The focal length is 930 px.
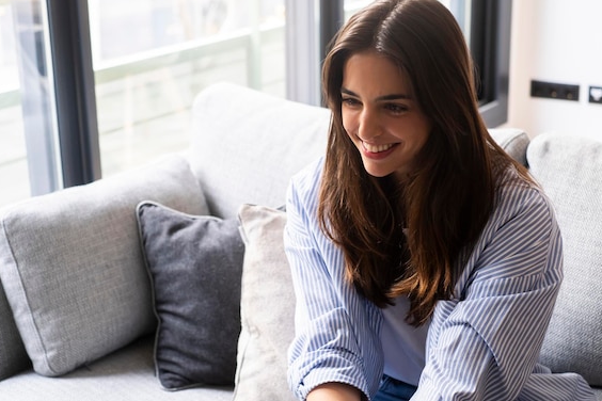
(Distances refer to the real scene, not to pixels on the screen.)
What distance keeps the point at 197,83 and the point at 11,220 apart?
1.06 meters

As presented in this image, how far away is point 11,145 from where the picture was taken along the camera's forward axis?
227 cm

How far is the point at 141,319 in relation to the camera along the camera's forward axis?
1.95 metres

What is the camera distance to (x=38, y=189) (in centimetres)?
234

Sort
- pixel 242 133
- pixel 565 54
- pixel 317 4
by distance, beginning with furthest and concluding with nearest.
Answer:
1. pixel 565 54
2. pixel 317 4
3. pixel 242 133

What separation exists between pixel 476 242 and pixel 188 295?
689 mm

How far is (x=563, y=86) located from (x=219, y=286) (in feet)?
7.53

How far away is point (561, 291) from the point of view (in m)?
1.72

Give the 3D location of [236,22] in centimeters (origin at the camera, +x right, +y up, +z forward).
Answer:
(-20, 54, 284)

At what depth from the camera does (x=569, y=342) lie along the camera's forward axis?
170 cm

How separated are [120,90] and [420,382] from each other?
1401 mm

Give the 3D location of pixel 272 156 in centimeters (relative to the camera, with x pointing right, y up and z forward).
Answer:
(-6, 10, 204)

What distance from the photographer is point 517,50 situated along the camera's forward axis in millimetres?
3823

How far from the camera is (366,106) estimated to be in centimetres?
137

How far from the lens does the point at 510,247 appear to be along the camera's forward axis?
4.49 ft

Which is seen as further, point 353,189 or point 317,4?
point 317,4

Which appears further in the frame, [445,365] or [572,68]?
[572,68]

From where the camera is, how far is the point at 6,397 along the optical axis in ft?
5.82

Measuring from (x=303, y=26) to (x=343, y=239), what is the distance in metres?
1.57

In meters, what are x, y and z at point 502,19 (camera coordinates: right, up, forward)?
(0.81, 0.73, 3.75)

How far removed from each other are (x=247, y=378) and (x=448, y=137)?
2.02ft

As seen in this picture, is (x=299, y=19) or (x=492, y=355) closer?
(x=492, y=355)

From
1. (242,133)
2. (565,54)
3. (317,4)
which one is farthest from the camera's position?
(565,54)
